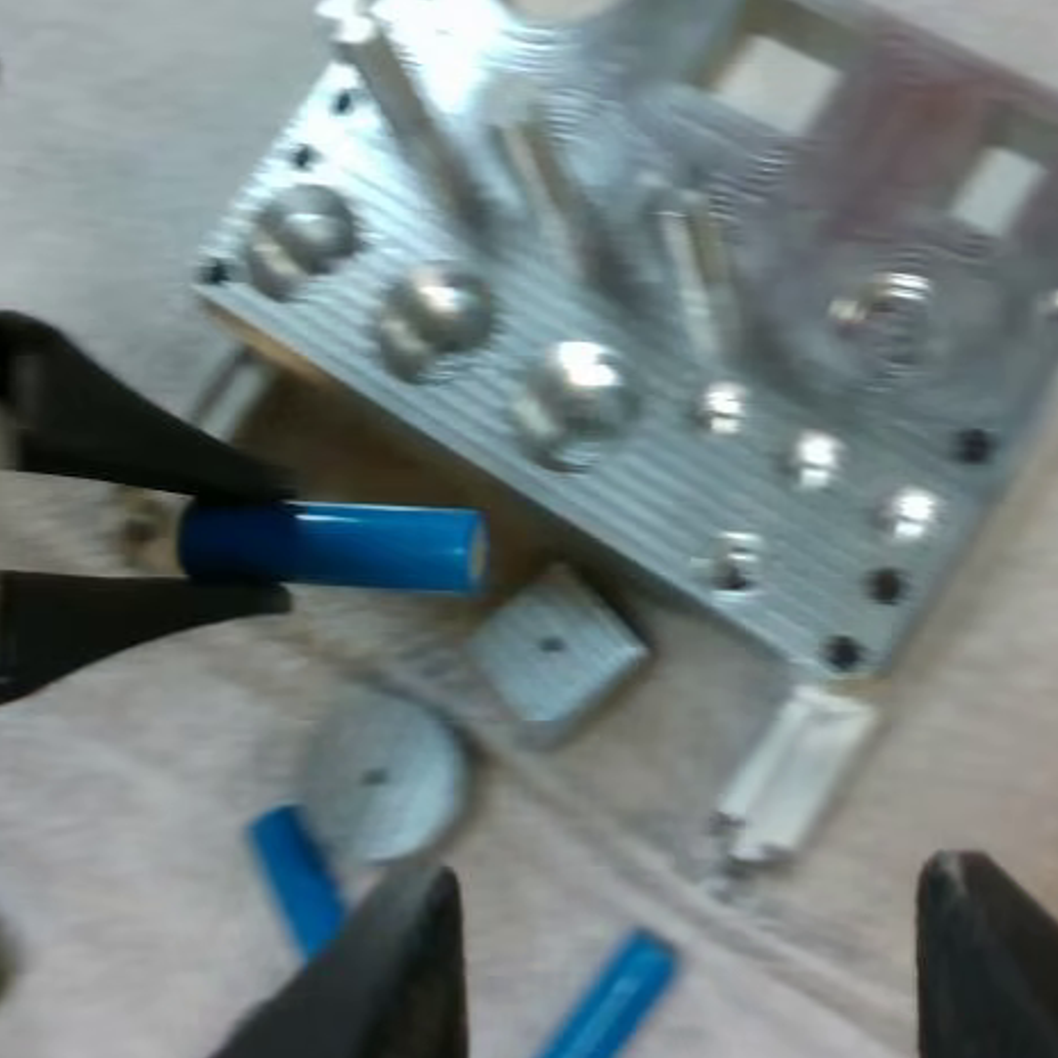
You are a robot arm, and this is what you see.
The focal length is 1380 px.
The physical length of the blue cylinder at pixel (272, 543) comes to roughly 0.06 meters.
